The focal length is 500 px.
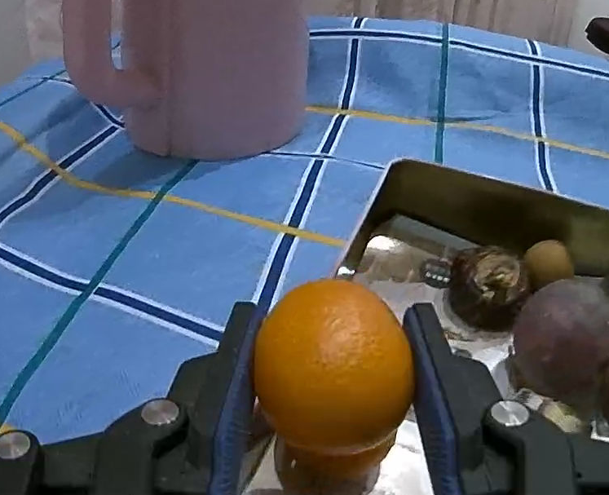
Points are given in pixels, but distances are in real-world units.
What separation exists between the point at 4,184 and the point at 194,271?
0.136m

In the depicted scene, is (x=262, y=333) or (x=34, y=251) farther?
(x=34, y=251)

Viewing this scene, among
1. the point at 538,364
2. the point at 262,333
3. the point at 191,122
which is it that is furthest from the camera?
the point at 191,122

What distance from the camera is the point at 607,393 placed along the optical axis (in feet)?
0.326

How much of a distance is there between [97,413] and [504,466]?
5.79 inches

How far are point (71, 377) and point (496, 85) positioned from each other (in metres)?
0.356

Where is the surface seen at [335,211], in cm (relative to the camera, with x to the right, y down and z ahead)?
(1.7, -2.0, 27.8)

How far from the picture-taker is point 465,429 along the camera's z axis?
77 mm

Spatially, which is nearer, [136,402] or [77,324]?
[136,402]

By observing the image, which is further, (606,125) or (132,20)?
(606,125)

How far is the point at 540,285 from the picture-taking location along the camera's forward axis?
0.215 m

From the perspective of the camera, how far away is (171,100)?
0.292 m

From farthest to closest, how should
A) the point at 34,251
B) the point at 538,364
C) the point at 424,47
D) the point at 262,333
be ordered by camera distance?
the point at 424,47 > the point at 34,251 > the point at 538,364 > the point at 262,333

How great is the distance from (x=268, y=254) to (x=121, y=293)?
74 millimetres

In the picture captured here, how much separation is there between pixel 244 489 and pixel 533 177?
0.274 metres

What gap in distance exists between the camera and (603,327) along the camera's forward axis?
156 millimetres

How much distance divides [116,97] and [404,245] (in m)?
0.179

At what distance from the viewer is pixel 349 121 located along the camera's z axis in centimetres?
36.7

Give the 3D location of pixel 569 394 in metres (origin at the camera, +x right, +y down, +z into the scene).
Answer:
(0.095, 0.056, 0.160)

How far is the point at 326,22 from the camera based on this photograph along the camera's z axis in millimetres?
414

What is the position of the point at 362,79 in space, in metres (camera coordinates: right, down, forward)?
(0.047, -0.136, 0.391)

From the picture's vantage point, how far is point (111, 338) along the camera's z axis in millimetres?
195

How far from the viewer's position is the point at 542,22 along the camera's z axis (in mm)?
1963
